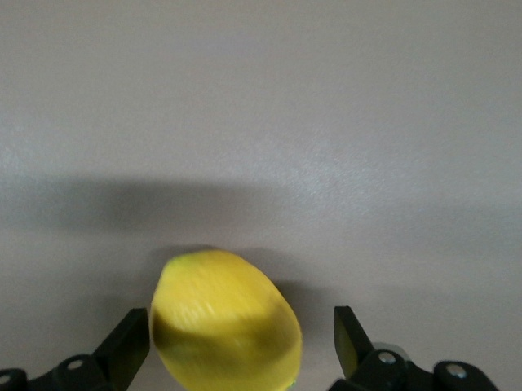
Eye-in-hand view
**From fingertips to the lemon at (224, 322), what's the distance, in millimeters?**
36

